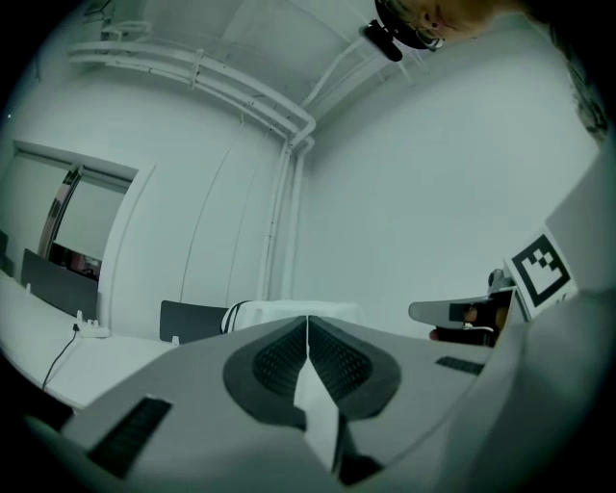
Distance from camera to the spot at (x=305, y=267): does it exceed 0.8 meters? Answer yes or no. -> Yes
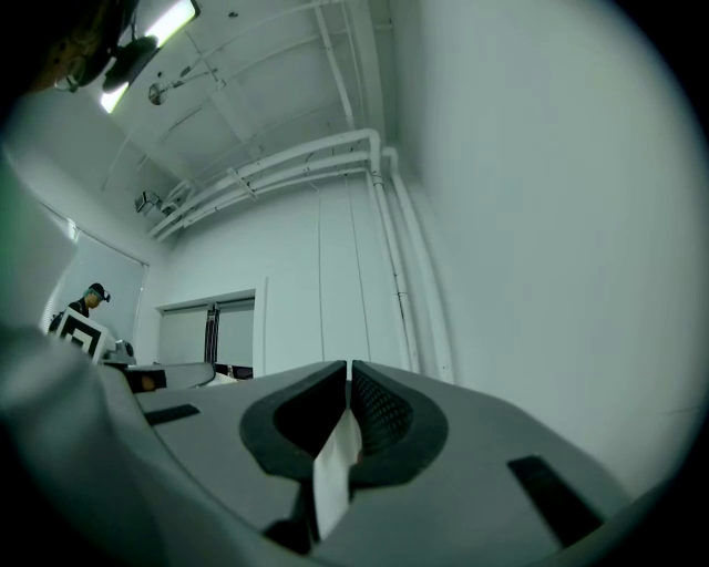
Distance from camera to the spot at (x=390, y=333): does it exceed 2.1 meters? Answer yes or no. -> No
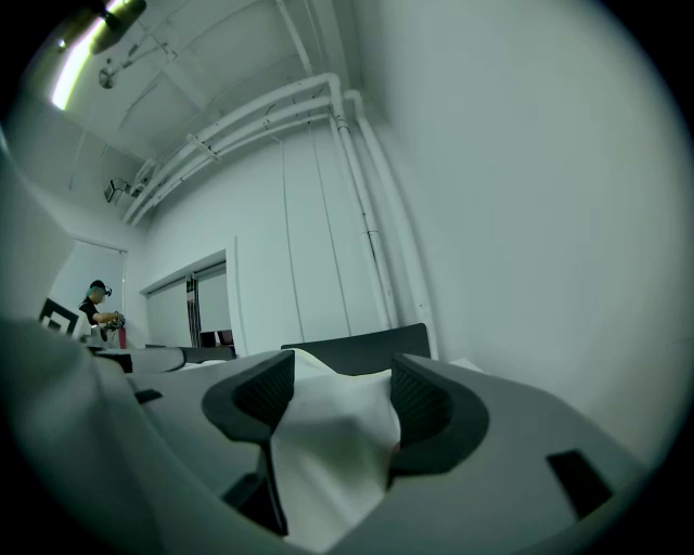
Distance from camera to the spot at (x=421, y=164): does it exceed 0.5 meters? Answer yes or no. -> Yes
